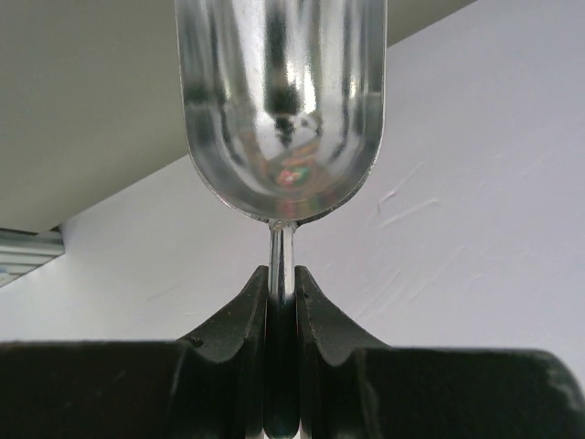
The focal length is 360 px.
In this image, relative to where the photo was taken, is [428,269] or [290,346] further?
[428,269]

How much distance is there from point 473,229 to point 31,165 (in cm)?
38.6

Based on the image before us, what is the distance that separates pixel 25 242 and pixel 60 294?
0.08 metres

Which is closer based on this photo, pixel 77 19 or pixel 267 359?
pixel 267 359

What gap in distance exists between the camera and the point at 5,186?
29.9cm

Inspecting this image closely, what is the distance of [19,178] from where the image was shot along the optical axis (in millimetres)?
297

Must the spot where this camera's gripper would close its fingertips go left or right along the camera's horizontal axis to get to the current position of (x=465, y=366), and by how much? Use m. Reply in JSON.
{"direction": "right", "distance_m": 0.020}

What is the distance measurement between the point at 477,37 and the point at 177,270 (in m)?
0.40

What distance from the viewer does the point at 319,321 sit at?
8.8 cm

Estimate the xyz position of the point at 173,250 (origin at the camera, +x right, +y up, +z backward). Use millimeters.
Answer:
(-138, -32, -415)

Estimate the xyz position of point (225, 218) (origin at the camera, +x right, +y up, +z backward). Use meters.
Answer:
(-0.075, 0.005, -0.401)

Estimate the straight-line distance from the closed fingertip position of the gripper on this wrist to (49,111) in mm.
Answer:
210

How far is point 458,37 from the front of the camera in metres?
0.35

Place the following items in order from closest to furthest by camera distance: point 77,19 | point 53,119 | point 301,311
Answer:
point 301,311 → point 77,19 → point 53,119

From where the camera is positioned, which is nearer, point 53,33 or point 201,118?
point 201,118

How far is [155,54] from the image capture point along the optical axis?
0.760 ft

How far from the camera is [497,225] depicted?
0.33 m

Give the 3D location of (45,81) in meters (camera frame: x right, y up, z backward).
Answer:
(-0.153, 0.087, -0.220)

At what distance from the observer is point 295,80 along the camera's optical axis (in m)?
0.10

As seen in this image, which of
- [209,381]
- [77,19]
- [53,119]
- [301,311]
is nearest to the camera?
[209,381]

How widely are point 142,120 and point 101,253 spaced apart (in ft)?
0.76

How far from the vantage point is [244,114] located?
10.4 centimetres

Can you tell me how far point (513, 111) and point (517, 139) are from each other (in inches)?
1.11

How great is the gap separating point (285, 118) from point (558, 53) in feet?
1.19

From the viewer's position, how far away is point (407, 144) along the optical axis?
1.175ft

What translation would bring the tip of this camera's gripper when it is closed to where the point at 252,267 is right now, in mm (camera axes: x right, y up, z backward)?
(-39, -28, -237)

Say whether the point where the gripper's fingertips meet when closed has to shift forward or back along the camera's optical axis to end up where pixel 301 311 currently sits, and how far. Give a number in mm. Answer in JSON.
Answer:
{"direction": "back", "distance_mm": 53}
